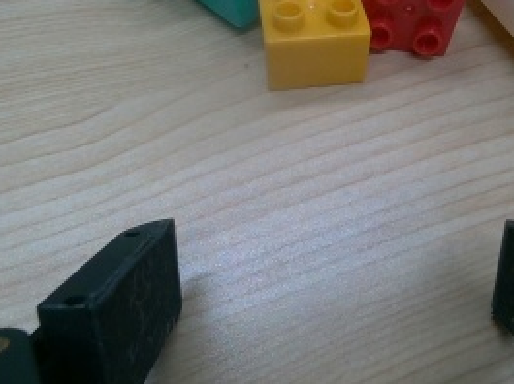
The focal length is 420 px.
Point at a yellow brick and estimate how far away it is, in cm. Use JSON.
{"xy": [313, 18], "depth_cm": 12.5}
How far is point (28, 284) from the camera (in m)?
0.105
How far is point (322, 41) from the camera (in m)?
0.123
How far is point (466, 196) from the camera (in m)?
0.118
